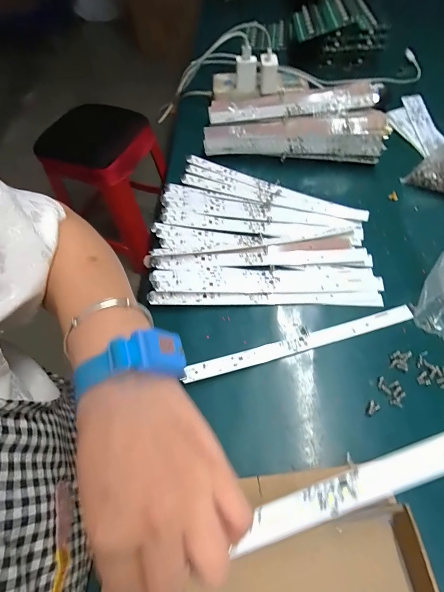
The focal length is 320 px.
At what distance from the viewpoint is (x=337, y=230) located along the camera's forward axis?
1.479 ft

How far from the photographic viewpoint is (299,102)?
58.4 centimetres

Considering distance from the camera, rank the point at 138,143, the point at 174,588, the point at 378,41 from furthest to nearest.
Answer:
the point at 138,143
the point at 378,41
the point at 174,588

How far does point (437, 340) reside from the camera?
375mm

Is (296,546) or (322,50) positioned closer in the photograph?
(296,546)

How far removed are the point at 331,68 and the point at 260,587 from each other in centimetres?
94.9

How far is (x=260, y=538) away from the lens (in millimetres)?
200

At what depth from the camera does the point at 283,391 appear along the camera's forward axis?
1.123 feet

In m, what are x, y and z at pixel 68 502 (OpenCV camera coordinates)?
(-0.114, 0.153, 0.239)

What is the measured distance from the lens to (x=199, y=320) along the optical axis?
0.390 metres

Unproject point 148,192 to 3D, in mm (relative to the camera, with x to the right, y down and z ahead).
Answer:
(-350, -495, 1535)

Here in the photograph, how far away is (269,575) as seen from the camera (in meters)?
0.262

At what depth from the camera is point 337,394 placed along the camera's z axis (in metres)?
0.347

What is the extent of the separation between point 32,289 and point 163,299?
169 mm

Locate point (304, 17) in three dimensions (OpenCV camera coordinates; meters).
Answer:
(0.202, -0.680, 0.785)

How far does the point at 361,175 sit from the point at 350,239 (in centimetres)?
16.0

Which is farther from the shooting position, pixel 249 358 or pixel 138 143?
pixel 138 143

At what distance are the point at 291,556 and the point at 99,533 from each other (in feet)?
0.645

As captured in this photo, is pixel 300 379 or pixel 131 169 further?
pixel 131 169

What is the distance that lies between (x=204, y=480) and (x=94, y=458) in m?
0.059

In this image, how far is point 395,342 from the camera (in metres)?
0.374

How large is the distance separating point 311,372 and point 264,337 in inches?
2.51

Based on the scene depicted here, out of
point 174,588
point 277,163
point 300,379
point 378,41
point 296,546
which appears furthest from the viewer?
point 378,41
